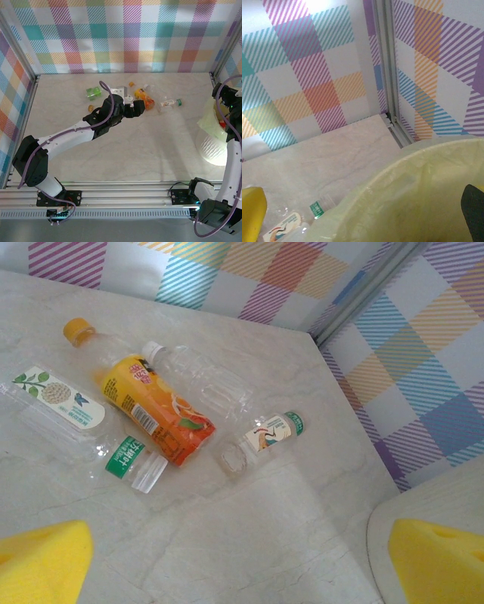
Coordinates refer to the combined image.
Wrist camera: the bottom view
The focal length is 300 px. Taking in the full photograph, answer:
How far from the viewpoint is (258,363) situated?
0.54 meters

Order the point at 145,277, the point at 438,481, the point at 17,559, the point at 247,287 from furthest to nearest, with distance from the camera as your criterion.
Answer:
the point at 247,287
the point at 145,277
the point at 438,481
the point at 17,559

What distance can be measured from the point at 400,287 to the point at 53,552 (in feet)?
2.37

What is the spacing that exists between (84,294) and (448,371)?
0.63 meters

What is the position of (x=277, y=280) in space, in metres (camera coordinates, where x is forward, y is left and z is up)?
(0.559, -0.076, 0.272)

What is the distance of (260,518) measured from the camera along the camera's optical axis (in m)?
0.37

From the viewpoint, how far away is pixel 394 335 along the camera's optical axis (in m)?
0.62

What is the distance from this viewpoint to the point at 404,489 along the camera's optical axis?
0.62 m

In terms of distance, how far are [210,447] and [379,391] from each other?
448mm

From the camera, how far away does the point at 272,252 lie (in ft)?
1.65

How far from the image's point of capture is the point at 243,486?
38.1 centimetres

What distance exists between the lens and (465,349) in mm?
522

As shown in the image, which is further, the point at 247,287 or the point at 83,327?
the point at 247,287

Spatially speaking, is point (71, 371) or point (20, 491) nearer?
point (20, 491)

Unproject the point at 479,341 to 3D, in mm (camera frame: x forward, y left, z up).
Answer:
(506, -415, 143)

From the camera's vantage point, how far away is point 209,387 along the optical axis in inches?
14.35

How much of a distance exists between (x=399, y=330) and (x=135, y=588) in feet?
2.13
